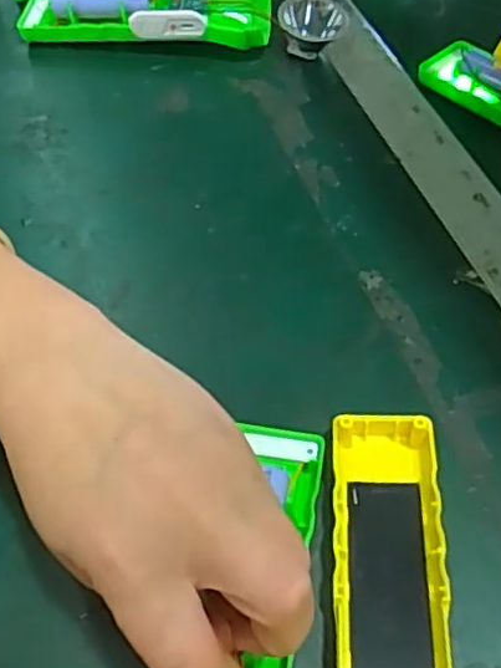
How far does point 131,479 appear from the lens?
21.5cm

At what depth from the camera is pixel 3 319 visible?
25.3cm

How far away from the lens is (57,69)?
485mm

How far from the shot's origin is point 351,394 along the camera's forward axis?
34.5 cm

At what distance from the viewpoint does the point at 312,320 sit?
37.0cm

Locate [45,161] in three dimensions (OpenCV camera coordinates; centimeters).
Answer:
(-12.1, -10.3, 43.9)

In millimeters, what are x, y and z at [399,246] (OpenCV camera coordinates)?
(80, -47, 394)

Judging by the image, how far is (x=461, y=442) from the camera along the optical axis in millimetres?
333

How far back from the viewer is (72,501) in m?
0.220

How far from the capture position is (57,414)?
0.231m

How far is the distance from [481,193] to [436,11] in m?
0.238

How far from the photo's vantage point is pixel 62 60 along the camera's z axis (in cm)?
48.8

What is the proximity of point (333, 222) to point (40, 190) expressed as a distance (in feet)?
0.551

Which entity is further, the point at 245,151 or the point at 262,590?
the point at 245,151

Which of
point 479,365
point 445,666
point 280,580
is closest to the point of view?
point 280,580

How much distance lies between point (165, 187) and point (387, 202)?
0.411ft

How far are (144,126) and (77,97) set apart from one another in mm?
53

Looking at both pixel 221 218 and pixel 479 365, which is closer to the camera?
pixel 479 365

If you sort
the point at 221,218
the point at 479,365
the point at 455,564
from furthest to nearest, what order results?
the point at 221,218 → the point at 479,365 → the point at 455,564

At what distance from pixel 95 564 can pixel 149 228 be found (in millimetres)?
229

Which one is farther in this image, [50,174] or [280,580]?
[50,174]

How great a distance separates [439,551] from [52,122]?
13.14 inches

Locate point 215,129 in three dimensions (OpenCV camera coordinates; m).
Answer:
(-0.021, -0.124, 0.446)
